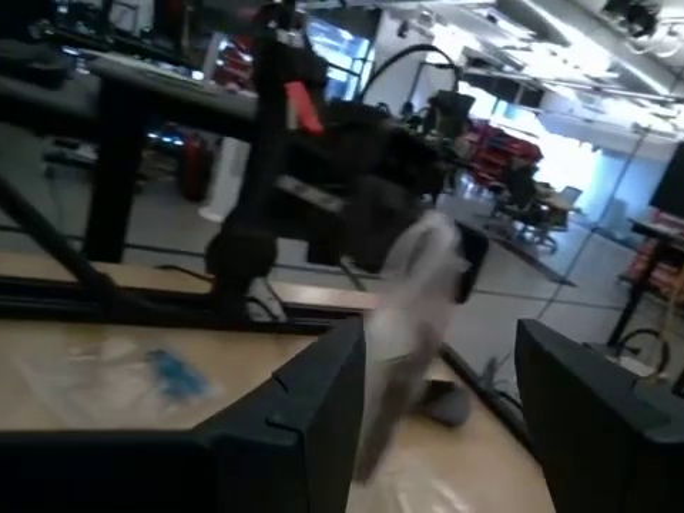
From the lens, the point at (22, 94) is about 865 millimetres away.
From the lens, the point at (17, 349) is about 533 millimetres away.
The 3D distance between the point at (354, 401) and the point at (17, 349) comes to 570 millimetres.
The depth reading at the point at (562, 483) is 76 millimetres.
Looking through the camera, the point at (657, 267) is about 2661 millimetres away.
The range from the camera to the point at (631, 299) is 2824 millimetres.
